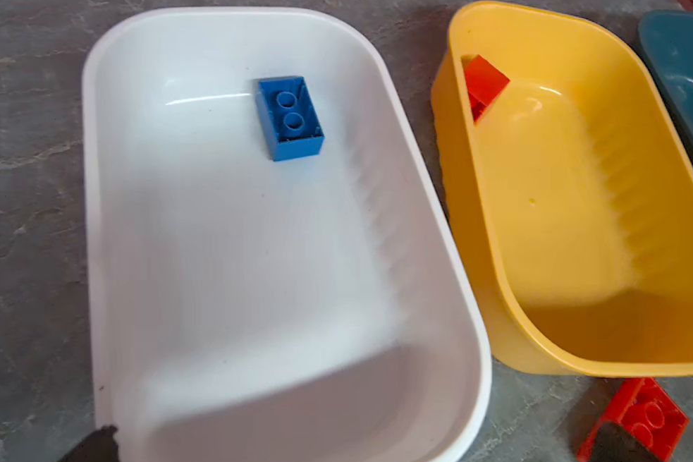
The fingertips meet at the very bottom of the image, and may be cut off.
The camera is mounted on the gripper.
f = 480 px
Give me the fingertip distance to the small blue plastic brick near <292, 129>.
Something like 0.225 m.
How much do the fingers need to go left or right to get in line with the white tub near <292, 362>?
Just about 0.031 m to the left.
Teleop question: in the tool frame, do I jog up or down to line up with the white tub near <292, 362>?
In the end effector's frame, pointing straight at the white tub near <292, 362> requires the gripper to move down.
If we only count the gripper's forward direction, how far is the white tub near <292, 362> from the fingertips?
0.127 m forward.
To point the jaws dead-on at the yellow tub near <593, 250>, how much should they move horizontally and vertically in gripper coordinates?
The gripper should go 0.176 m to the right and 0.109 m down.
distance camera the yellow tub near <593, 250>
Roughly 0.346 m.
